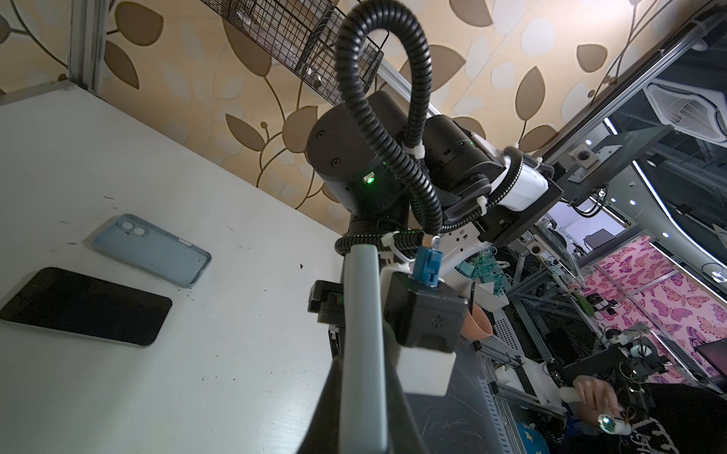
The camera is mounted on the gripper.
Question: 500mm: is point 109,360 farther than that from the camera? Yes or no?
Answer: no

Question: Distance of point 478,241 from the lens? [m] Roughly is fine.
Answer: roughly 0.43m

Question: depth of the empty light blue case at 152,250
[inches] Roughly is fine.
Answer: roughly 16in

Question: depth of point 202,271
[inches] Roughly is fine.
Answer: roughly 18in

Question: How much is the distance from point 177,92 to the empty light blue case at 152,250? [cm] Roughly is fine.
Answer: roughly 40cm

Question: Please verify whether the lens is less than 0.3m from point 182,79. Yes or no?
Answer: no

